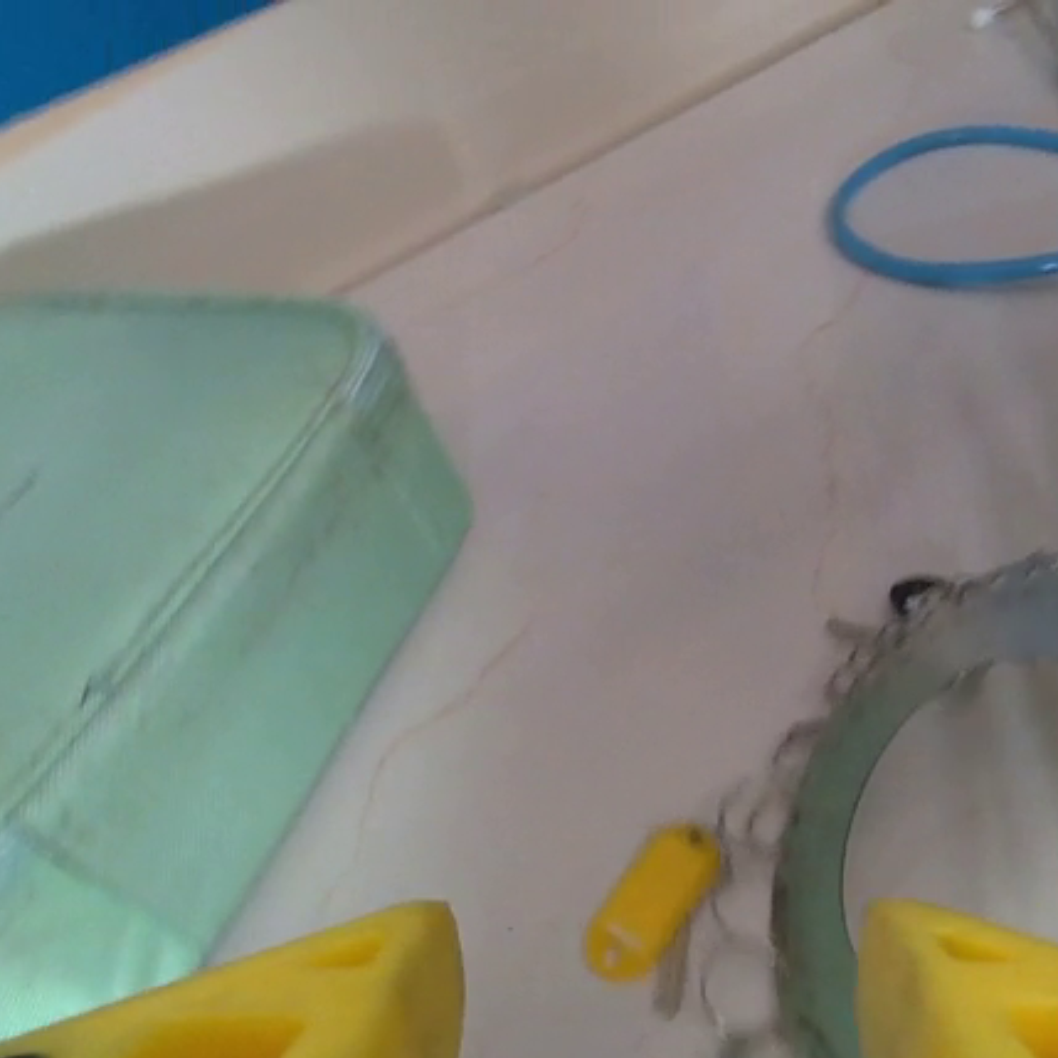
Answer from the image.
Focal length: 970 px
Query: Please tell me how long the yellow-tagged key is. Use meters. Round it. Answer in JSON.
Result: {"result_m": 0.05}
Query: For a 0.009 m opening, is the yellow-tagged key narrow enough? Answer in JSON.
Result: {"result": false}
